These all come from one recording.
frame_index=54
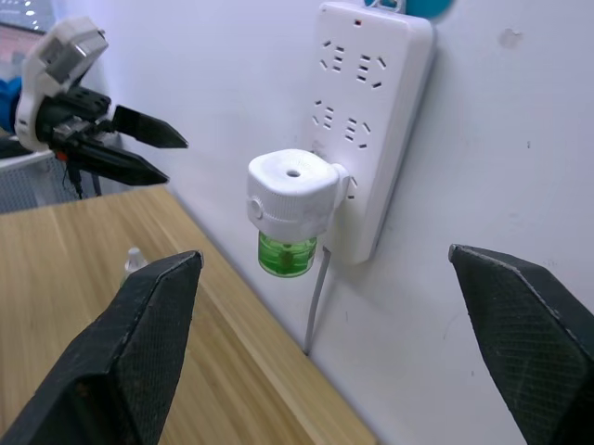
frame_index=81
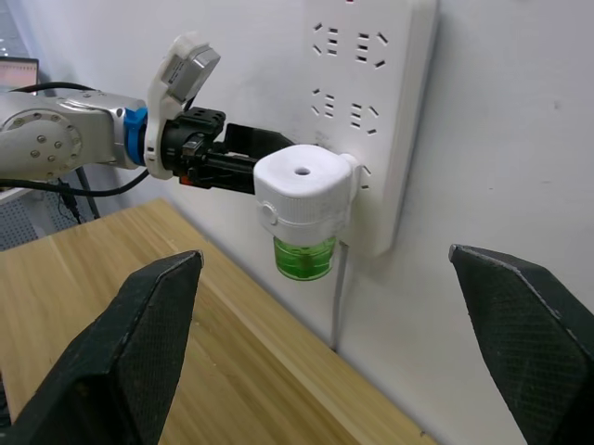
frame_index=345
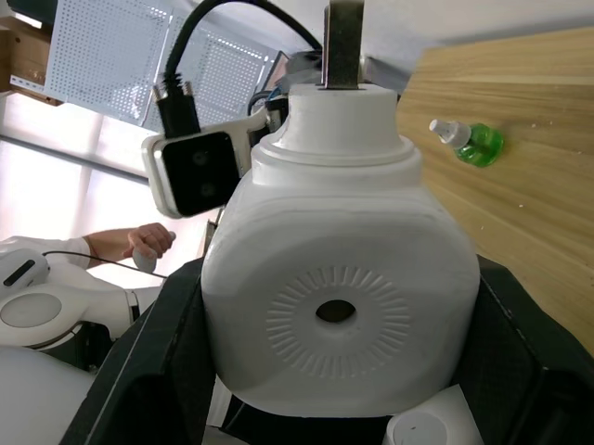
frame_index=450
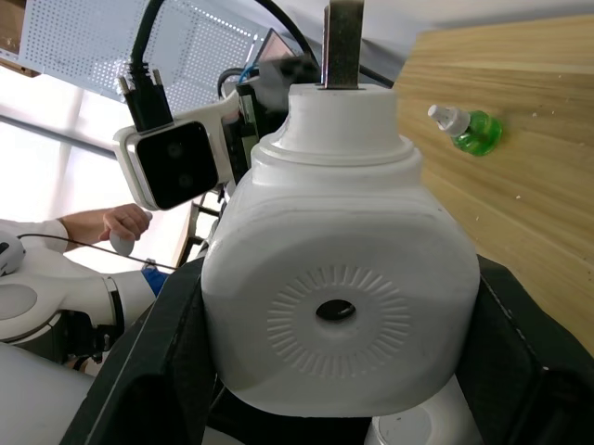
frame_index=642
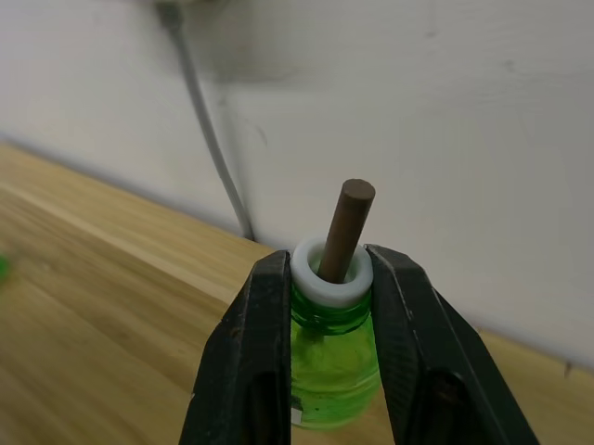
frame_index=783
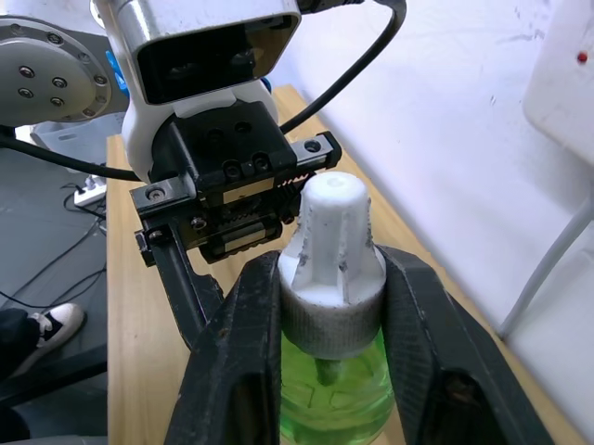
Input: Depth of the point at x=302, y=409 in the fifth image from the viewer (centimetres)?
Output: 10.7
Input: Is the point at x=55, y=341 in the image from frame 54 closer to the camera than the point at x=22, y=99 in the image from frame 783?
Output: No.
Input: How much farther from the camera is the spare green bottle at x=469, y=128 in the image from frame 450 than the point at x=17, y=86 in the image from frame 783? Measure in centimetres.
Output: 22.5
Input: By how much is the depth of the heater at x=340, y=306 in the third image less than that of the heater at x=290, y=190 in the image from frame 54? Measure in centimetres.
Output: 12.1
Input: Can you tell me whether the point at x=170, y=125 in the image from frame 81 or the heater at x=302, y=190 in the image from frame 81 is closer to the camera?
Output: heater at x=302, y=190 in the image from frame 81
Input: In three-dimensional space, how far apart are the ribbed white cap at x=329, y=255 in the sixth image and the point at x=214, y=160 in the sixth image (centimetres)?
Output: 6.3
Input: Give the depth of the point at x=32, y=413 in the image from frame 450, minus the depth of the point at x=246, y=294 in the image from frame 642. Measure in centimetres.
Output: 13.8
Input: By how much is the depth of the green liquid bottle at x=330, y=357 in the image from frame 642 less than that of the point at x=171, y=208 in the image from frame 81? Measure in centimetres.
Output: 57.3
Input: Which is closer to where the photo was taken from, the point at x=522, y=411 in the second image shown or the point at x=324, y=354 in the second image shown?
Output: point at x=522, y=411 in the second image shown
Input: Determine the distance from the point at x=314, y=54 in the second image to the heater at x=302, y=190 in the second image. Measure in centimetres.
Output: 8.9
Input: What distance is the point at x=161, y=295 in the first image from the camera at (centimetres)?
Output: 7.4
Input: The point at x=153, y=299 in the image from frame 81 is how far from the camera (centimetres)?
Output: 7.1
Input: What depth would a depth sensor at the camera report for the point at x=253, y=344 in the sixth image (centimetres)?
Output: 6.2
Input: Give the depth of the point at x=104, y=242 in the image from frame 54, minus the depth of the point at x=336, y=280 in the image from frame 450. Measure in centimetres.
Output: 48.1
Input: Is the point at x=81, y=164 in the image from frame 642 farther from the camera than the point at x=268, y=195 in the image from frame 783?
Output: Yes.
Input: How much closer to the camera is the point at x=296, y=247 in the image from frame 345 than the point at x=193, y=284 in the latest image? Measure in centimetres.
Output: 5.3
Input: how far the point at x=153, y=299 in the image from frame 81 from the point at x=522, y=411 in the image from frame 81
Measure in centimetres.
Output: 7.8
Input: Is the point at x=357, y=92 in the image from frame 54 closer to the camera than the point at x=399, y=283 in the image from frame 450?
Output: No.
